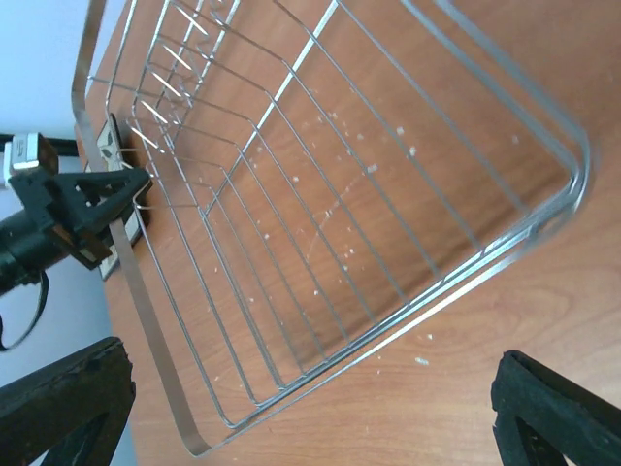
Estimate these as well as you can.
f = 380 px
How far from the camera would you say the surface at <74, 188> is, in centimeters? 34.9 cm
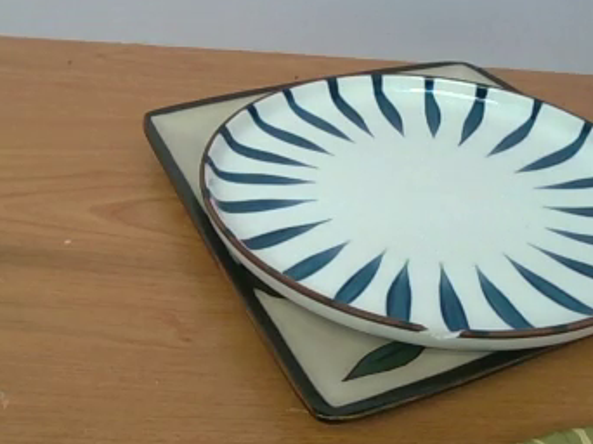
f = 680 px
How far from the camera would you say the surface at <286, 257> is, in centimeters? 26.5 cm
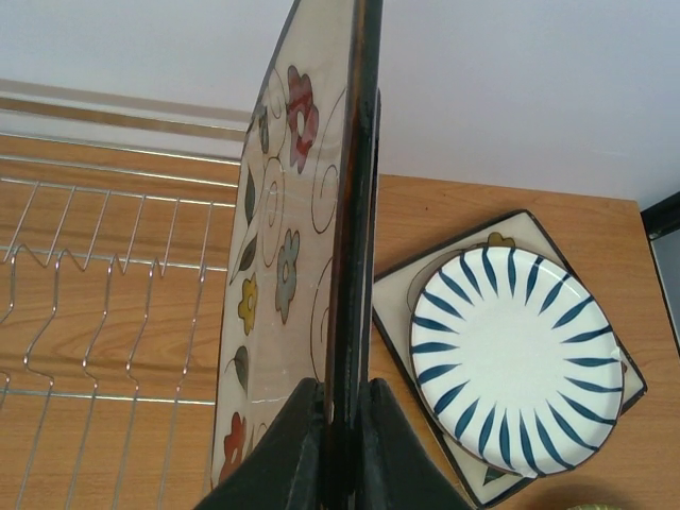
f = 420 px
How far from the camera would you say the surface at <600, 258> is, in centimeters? 45.4 cm
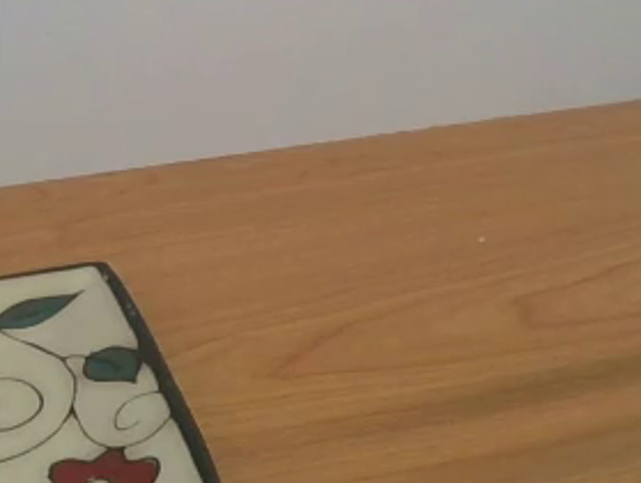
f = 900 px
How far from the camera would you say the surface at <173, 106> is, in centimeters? 50.0 cm
